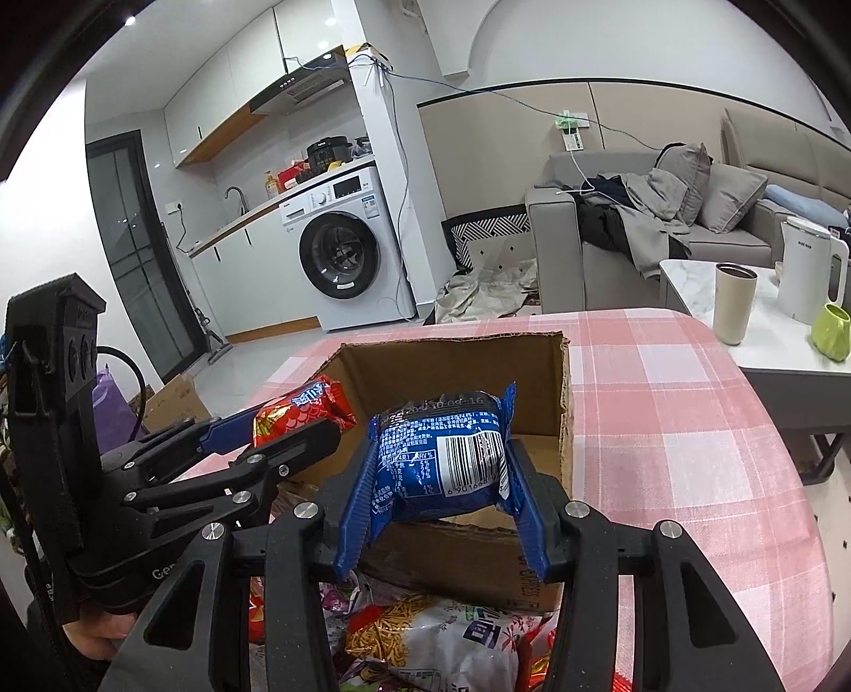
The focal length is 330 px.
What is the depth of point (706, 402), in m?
0.283
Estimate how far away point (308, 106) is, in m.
1.816
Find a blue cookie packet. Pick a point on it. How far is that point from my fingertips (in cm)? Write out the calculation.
Where the fingertips would meet: at (442, 459), depth ≈ 12.9 cm
Blue cookie packet: at (441, 450), depth ≈ 10.6 cm
Forward = object depth - fingertip depth = 10.6 - 12.9 = -2.3 cm
Right of the fingertips ≈ -0.1 cm
Down from the fingertips ≈ -1.0 cm
Total distance = √(forward² + right² + down²) = √((-2.3)² + (-0.1)² + (-1.0)²) = 2.5 cm
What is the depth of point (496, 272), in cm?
221.1
